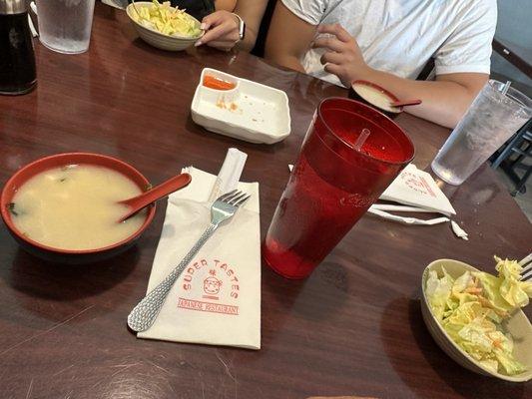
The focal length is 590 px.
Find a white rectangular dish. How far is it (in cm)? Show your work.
Location: (242, 110)
Edges: (194, 97), (289, 122)
Apparent size = sqrt((289 - 194)^2 + (122 - 97)^2) = 98 px
True size: about 12.7 cm
Depth = focal length * true size / apparent size = 590 * 12.7 / 98 = 76.5 cm
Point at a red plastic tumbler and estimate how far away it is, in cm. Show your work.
Location: (332, 184)
Edges: (276, 271), (378, 112)
Apparent size = sqrt((378 - 276)^2 + (271 - 112)^2) = 189 px
True size: about 16.6 cm
Depth = focal length * true size / apparent size = 590 * 16.6 / 189 = 51.8 cm
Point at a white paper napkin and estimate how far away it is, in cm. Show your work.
Location: (211, 272)
Edges: (207, 173), (211, 344)
Apparent size = sqrt((211 - 207)^2 + (344 - 173)^2) = 171 px
True size: about 15.0 cm
Depth = focal length * true size / apparent size = 590 * 15.0 / 171 = 51.8 cm
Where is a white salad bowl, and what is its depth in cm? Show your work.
Location: (508, 325)
Edges: (421, 279), (531, 375)
Apparent size = sqrt((531 - 421)^2 + (375 - 279)^2) = 146 px
True size: about 13.4 cm
Depth = focal length * true size / apparent size = 590 * 13.4 / 146 = 54.2 cm
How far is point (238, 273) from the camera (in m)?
0.52
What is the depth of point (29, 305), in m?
0.45
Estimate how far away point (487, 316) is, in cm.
55.6
